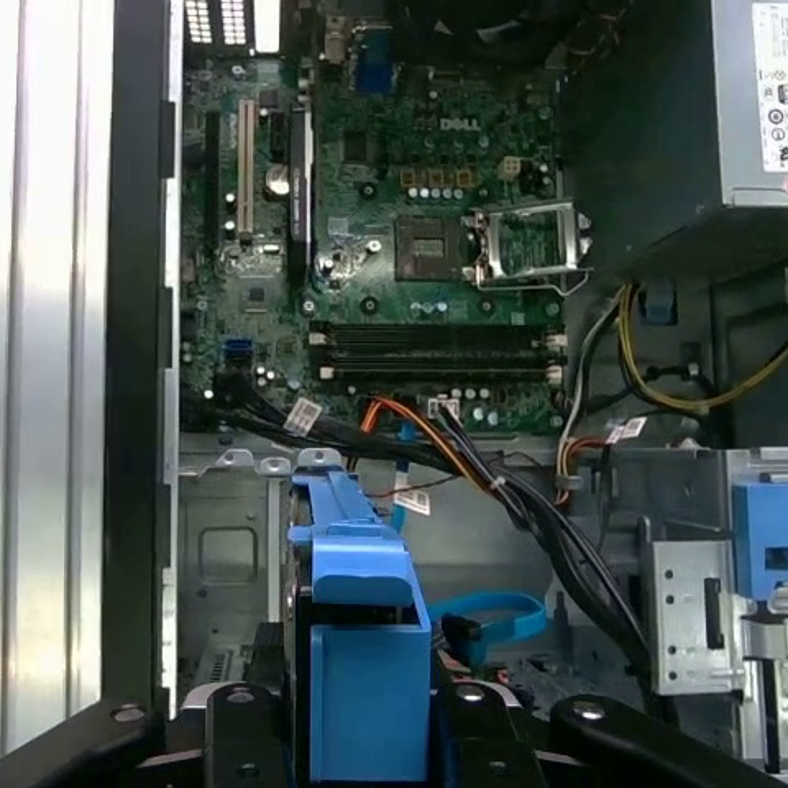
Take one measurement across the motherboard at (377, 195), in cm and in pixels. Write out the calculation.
Actual size ≈ 21.8 cm
Endpoints: (360, 412), (389, 52)
Apparent size = √((389 − 360)² + (412 − 52)²) = 361 px
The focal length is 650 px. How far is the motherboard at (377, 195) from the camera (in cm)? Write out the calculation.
Distance from the camera = focal length × actual size / apparent size = 650 × 21.8 / 361 = 39.3 cm
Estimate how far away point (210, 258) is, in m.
0.409
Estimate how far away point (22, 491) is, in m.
0.411
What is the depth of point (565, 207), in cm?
39.8
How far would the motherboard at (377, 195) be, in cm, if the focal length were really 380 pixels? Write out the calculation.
Distance from the camera = focal length × actual size / apparent size = 380 × 21.8 / 361 = 22.9 cm
